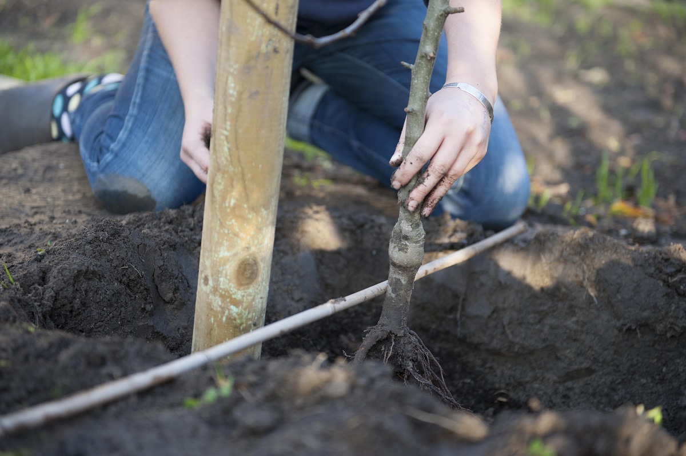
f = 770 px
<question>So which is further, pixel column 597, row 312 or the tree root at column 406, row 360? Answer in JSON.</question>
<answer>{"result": "pixel column 597, row 312"}</answer>
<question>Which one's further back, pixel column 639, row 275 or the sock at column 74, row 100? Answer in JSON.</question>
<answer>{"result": "sock at column 74, row 100"}</answer>
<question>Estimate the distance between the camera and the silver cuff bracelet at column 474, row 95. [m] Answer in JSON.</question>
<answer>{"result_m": 0.911}</answer>
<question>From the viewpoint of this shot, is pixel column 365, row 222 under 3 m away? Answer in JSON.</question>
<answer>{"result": true}</answer>
